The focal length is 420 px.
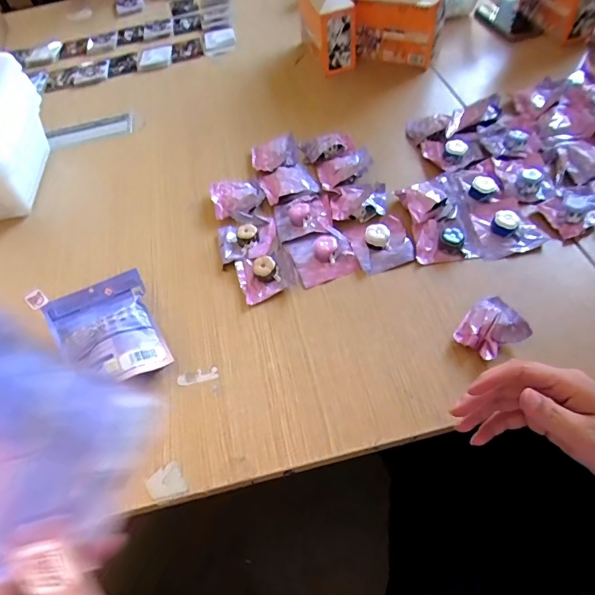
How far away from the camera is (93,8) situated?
130.3 centimetres

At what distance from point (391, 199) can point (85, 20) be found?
1209 mm

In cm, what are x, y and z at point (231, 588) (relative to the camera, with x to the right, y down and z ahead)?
(-16.1, 70.8, 103.2)

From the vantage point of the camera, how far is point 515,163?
65.1 cm

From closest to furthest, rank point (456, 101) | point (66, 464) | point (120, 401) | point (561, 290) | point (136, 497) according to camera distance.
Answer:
point (66, 464) → point (120, 401) → point (136, 497) → point (561, 290) → point (456, 101)

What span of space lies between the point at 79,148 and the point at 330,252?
605mm

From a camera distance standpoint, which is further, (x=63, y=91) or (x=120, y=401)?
(x=63, y=91)

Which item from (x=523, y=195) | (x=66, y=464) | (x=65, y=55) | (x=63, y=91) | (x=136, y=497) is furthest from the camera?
(x=65, y=55)

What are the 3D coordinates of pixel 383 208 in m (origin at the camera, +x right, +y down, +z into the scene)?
(0.131, -0.135, 0.642)

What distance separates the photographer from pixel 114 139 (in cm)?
86.3

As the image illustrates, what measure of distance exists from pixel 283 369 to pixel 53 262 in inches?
17.03

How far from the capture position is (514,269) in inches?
22.01

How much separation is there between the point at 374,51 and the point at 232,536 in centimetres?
119.6

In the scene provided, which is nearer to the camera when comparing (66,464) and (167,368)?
(66,464)

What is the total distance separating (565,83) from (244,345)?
0.651 m

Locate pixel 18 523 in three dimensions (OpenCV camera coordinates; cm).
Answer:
(-16.5, 13.4, 25.1)

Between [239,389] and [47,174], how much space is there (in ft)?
2.042

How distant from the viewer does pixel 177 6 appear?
1212 mm

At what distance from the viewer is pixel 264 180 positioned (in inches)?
28.28

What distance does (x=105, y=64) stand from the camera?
3.390 ft

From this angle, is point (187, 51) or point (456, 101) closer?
point (456, 101)

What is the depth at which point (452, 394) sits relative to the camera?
1.572 feet

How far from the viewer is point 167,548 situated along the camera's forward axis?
103.9cm
